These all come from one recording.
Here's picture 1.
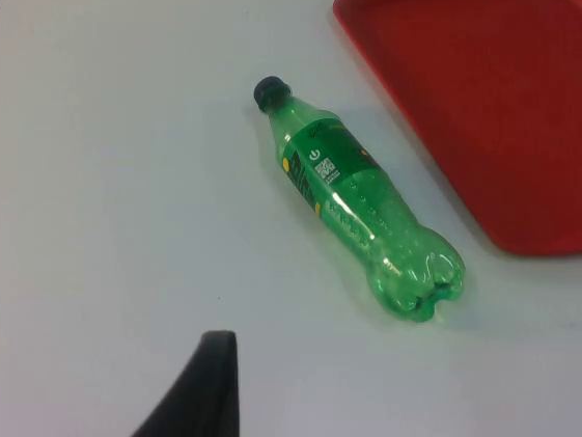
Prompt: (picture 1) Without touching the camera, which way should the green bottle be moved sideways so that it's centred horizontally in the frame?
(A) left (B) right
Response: A

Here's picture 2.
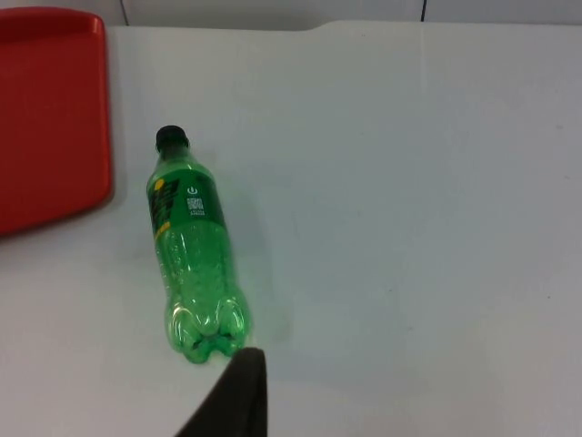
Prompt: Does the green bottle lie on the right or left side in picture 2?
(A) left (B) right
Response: A

